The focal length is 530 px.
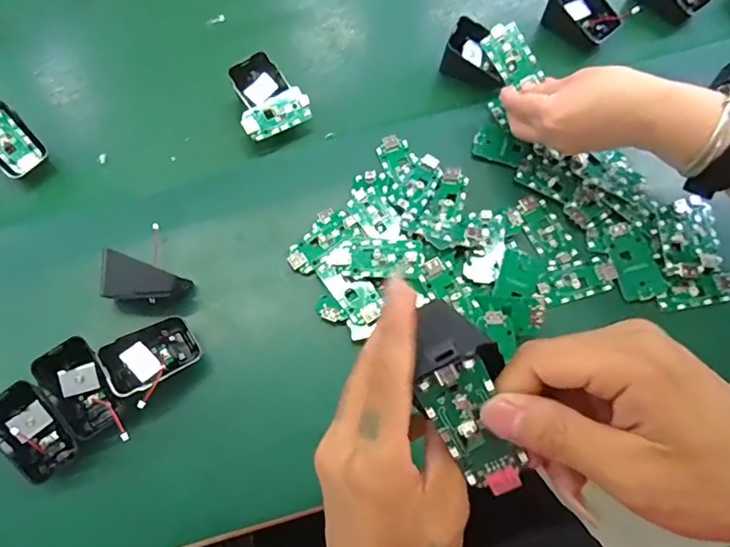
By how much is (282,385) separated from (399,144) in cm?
23.8

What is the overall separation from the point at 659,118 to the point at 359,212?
8.75 inches

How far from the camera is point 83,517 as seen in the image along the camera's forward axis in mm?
359

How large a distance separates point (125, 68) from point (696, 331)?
602 mm

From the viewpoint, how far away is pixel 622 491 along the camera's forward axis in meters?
0.212

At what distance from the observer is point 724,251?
48.6 centimetres

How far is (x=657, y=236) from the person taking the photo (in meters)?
0.472

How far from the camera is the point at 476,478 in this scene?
9.68 inches

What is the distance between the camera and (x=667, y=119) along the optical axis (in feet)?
1.317

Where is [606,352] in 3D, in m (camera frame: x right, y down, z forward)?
(0.092, 0.031, 0.218)

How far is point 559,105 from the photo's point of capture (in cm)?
42.5

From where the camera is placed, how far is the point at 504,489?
0.244m

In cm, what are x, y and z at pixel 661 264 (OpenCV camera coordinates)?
(23.9, -0.7, 46.7)

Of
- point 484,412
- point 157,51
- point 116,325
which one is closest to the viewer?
point 484,412

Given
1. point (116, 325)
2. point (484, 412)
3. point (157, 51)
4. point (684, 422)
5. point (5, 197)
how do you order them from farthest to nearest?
point (157, 51) → point (5, 197) → point (116, 325) → point (484, 412) → point (684, 422)

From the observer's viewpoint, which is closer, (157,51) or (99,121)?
(99,121)

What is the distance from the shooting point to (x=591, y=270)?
18.25 inches

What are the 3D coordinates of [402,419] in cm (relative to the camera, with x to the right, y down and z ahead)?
(1.5, 6.0, 22.1)

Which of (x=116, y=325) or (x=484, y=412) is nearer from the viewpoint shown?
(x=484, y=412)

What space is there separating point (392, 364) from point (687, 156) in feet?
1.028

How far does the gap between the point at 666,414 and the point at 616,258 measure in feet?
0.916

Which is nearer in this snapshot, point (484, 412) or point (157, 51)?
point (484, 412)

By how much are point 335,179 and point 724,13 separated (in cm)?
45.6
